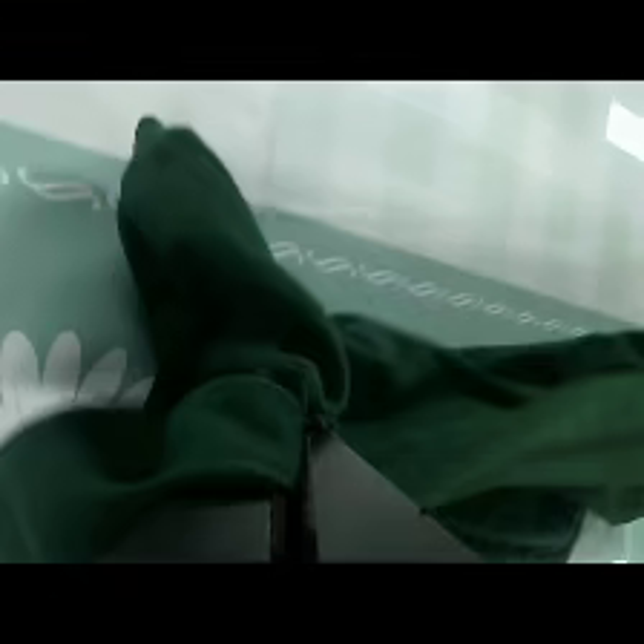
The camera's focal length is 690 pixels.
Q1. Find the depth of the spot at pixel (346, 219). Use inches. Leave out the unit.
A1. 13.7

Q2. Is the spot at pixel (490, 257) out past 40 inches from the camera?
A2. no

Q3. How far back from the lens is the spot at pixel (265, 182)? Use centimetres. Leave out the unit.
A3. 31.7

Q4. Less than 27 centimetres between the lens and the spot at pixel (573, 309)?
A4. no

